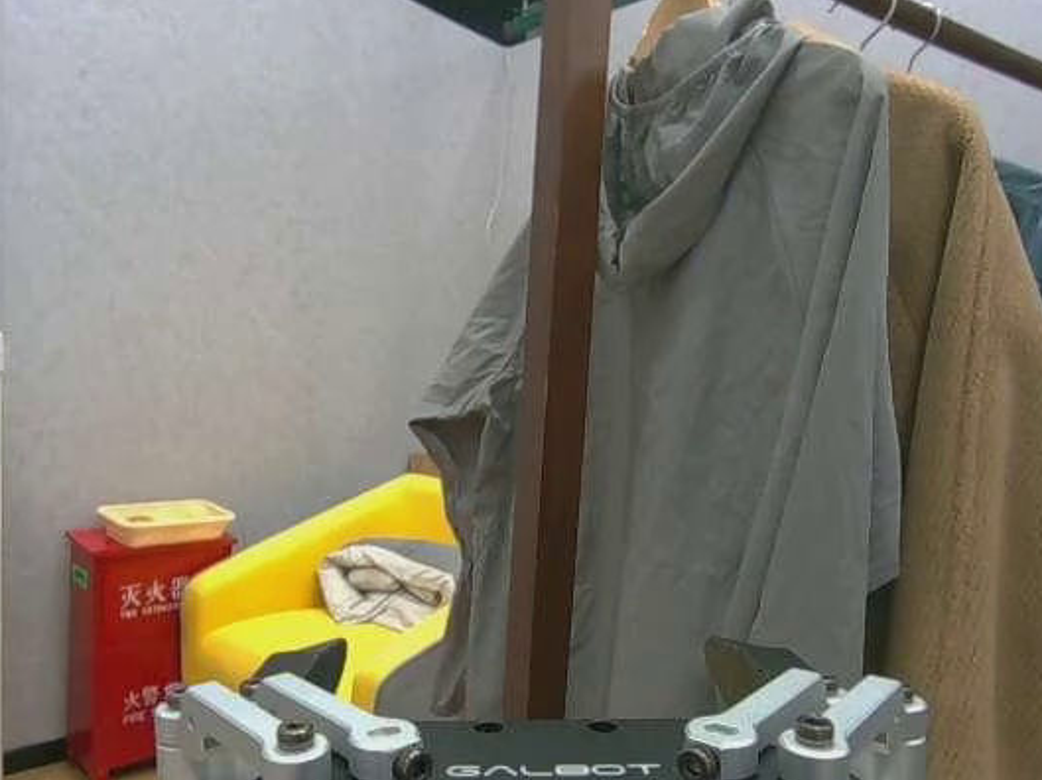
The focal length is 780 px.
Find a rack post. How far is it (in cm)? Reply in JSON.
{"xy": [560, 257], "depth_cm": 54.3}
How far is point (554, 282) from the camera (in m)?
0.544
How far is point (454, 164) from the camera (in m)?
2.641
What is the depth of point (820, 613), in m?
0.422
